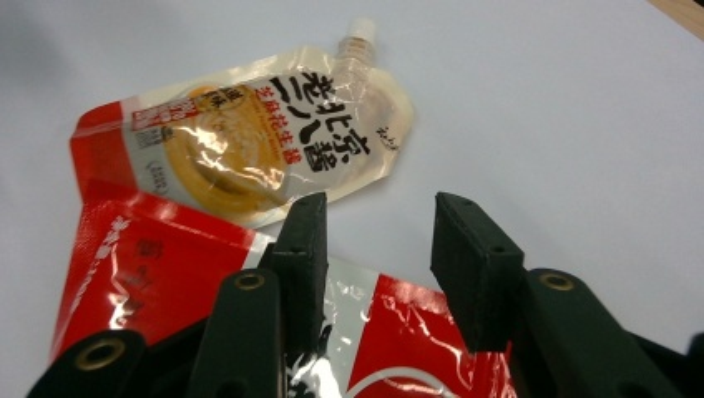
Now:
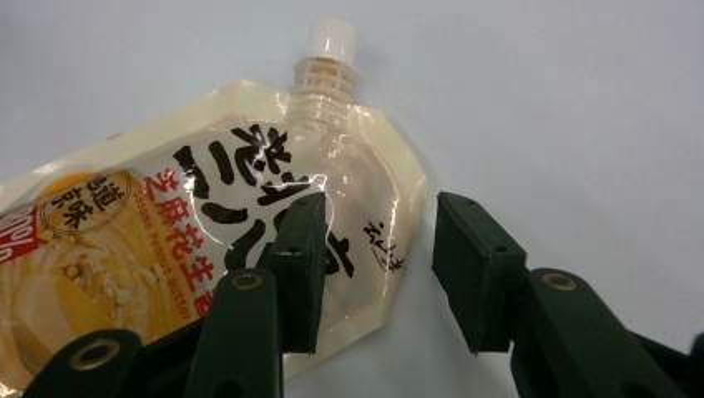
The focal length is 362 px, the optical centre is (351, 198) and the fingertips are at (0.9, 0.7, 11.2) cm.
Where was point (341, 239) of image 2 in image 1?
[362, 137]
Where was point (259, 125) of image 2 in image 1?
[316, 73]
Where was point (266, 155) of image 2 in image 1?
[320, 89]
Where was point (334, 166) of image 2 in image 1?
[359, 99]
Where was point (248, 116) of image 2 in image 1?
[309, 67]
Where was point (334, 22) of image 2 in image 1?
[364, 19]
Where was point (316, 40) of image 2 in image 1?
[352, 29]
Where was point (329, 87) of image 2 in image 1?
[359, 54]
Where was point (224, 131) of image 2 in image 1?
[297, 72]
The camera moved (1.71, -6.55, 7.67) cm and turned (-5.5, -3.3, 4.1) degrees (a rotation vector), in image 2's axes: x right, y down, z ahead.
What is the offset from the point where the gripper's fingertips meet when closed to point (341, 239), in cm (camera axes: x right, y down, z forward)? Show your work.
Same point in image 1: (362, 137)
Lens distortion: small
With the camera's turn undone = (362, 137) rotated by (5.5, 3.3, -4.1) degrees = (378, 99)
Parallax in y = 99 − 239 = -140 px
Pixels from centre = 99 − 198 = -99 px
Depth = (focal length × move down − pixels from centre × move ahead) / parallax = (362 × (-6.55) − (-99) × 7.67) / (-140) = (-2371.1 − (-759.33)) / (-140) = -1611.77 / (-140) = 11.5 cm
Right of the camera = (x − centre x) × depth / focal length = (341 − 351) × 11.5 / 362 = -0.3 cm
Down from the camera = (y − centre y) × depth / focal length = (239 − 198) × 11.5 / 362 = 1.3 cm
From the fingertips = (right, down, depth) − fingertips = (-0.3, 1.3, 11.5) − (0.9, 0.7, 11.2) = (-1.2, 0.6, 0.3) cm
Would the fingertips close on that exact spot? yes
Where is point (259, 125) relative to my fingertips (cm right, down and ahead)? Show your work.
Same point in image 1: (316, 73)
Lens distortion: small
With the camera's turn undone = (316, 73) rotated by (5.5, 3.3, -4.1) degrees = (326, 36)
Parallax in y = 36 − 125 = -89 px
Pixels from centre = 36 − 198 = -162 px
Depth = (focal length × move down − pixels from centre × move ahead) / parallax = (362 × (-6.55) − (-162) × 7.67) / (-89) = (-2371.1 − (-1242.54)) / (-89) = -1128.56 / (-89) = 12.7 cm
Right of the camera = (x − centre x) × depth / focal length = (259 − 351) × 12.7 / 362 = -3.2 cm
Down from the camera = (y − centre y) × depth / focal length = (125 − 198) × 12.7 / 362 = -2.6 cm
From the fingertips = (right, down, depth) − fingertips = (-3.2, -2.6, 12.7) − (0.9, 0.7, 11.2) = (-4.1, -3.3, 1.5) cm
Would the fingertips close on that exact spot? no
